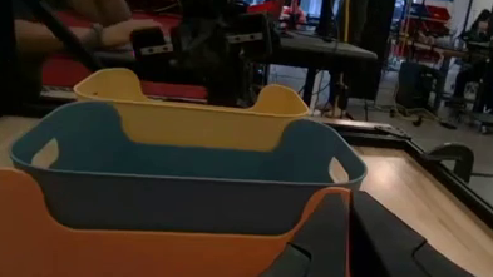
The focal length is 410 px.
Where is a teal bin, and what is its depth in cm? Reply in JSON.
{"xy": [122, 184], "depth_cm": 26.9}
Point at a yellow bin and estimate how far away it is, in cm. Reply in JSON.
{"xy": [161, 123], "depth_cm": 44.6}
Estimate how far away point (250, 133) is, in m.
0.47
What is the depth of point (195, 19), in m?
0.57
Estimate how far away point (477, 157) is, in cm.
360.9
